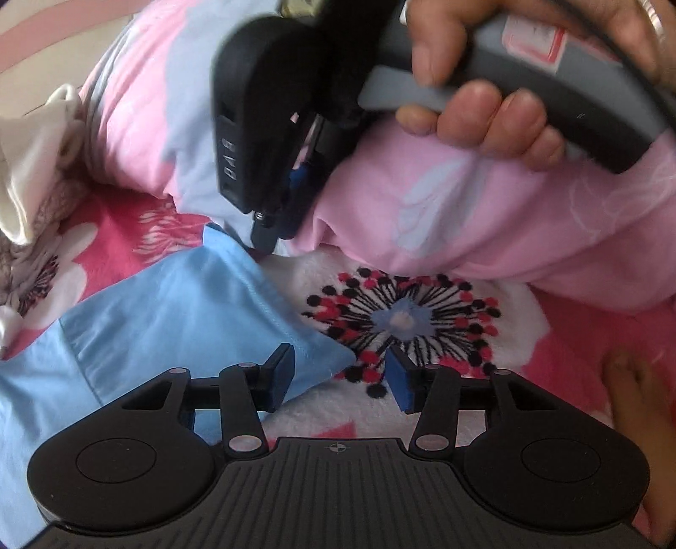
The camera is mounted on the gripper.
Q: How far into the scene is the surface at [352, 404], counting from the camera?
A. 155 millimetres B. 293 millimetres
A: A.
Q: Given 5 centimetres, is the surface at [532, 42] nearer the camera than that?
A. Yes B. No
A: B.
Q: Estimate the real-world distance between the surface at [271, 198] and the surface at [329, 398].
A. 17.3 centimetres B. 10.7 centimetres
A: B.
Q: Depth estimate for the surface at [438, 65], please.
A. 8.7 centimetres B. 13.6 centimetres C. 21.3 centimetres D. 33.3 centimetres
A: A.
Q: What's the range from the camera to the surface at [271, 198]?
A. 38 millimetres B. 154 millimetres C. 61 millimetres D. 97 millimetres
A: B.
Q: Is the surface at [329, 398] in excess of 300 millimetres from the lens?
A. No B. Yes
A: A.
